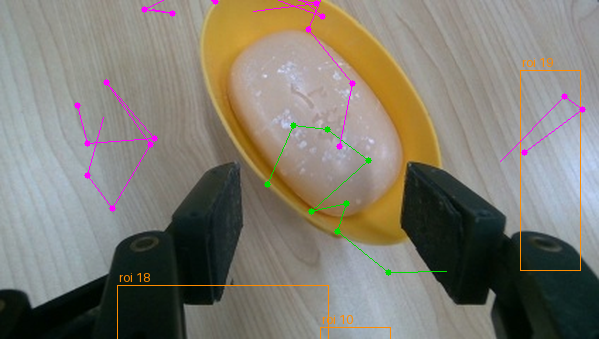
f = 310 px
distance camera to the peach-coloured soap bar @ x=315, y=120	13.9 cm
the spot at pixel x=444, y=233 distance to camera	7.9 cm
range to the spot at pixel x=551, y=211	18.0 cm
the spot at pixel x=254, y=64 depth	14.5 cm
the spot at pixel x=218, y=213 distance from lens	7.6 cm
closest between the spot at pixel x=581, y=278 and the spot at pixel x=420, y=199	the spot at pixel x=581, y=278
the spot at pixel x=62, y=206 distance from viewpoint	16.3 cm
